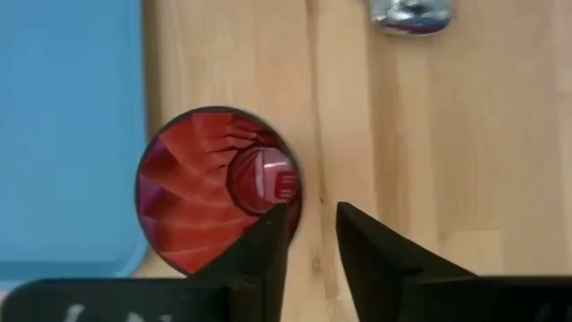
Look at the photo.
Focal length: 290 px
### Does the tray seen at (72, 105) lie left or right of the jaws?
Left

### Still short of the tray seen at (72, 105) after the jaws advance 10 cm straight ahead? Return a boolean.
True

